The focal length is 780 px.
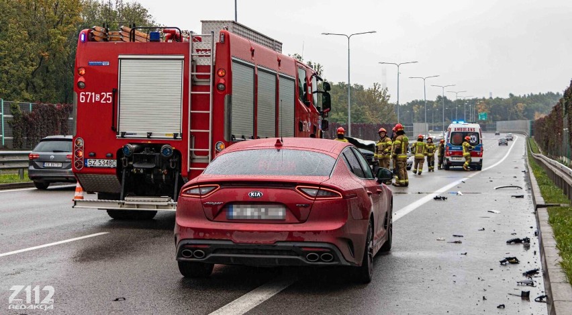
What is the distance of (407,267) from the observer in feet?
27.2

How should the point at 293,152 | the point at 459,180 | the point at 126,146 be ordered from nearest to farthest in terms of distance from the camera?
the point at 293,152 → the point at 126,146 → the point at 459,180

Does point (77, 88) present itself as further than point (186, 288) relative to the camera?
Yes

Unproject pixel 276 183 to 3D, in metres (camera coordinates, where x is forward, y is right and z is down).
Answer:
(6.74, -0.08, 0.23)

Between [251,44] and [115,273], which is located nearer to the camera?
[115,273]

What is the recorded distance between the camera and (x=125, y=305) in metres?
6.24

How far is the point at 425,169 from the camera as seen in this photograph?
125ft

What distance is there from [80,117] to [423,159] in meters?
20.7

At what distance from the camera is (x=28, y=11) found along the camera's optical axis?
63.8 metres

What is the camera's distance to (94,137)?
11.6m

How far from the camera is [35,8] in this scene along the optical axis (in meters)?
64.6

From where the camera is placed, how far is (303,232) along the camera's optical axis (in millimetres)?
6582

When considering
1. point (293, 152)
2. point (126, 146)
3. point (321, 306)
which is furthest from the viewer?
point (126, 146)

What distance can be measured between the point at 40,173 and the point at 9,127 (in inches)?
541

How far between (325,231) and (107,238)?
4792 mm

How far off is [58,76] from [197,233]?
64.5m

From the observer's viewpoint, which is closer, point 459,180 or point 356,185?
point 356,185

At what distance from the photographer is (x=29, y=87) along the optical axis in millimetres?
63938

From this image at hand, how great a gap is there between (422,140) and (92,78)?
1942 centimetres

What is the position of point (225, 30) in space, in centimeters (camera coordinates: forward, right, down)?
(1136, -88, -184)

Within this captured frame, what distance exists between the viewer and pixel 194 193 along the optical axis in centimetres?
694

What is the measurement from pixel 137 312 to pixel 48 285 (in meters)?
1.46

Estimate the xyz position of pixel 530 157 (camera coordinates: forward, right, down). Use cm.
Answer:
(4981, 1555, 0)
